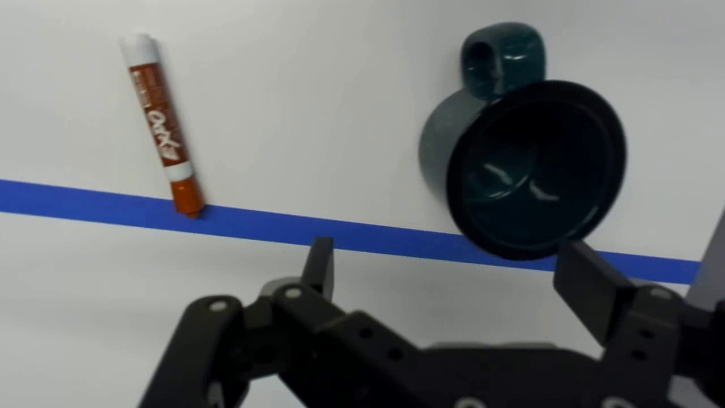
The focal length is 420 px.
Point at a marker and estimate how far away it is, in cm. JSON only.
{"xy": [139, 51], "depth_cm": 25.7}
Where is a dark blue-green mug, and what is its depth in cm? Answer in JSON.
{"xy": [524, 149], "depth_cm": 28.8}
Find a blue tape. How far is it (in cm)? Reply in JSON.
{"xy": [29, 199], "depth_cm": 28.4}
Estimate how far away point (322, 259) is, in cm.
13.6
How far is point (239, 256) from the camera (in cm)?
31.5
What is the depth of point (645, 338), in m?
0.090
